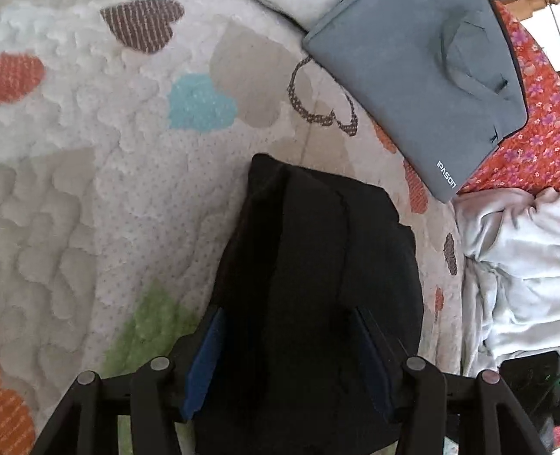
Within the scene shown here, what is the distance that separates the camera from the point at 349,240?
131 mm

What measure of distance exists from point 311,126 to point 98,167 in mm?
179

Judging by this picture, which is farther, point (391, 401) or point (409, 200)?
point (409, 200)

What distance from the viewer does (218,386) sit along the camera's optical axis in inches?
4.05

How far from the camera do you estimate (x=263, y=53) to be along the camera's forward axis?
8.55 inches

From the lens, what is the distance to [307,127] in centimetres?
22.6

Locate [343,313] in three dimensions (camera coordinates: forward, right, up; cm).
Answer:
(11.8, 2.9, -4.0)

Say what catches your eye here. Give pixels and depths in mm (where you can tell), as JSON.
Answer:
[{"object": "quilt", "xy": [51, 209]}, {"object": "folded pants", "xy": [316, 296], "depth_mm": 114}]

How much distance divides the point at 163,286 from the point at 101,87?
12.6cm

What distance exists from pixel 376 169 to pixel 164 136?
23.3 cm

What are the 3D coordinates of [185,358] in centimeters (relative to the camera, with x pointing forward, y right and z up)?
(7.6, -3.2, -4.3)

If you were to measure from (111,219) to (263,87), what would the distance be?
164 millimetres

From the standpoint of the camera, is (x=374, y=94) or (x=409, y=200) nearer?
(x=374, y=94)

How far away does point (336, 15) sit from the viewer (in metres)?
0.23

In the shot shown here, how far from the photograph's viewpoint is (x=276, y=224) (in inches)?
4.56

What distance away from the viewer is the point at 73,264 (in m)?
0.10

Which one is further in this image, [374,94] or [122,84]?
[374,94]

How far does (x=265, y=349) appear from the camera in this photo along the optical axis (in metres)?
0.10
